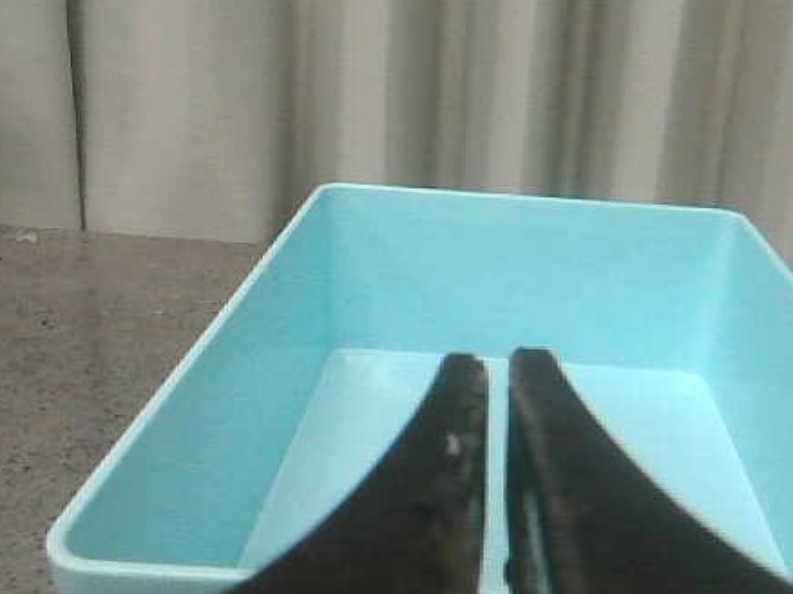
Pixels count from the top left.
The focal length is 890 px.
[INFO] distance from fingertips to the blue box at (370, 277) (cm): 39.8
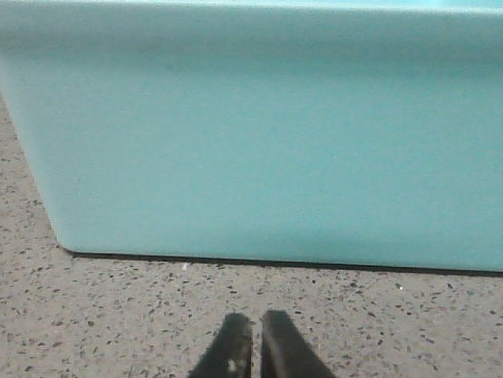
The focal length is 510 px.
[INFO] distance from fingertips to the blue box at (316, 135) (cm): 8.6
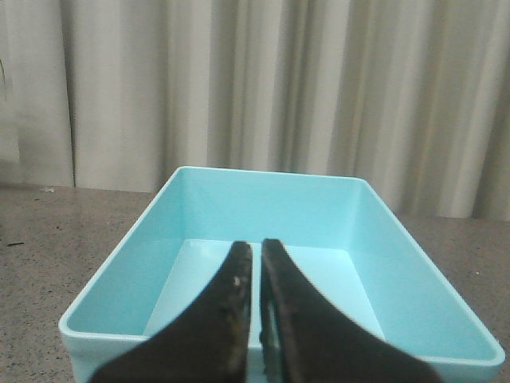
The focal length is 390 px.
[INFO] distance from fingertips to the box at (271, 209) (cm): 39.3
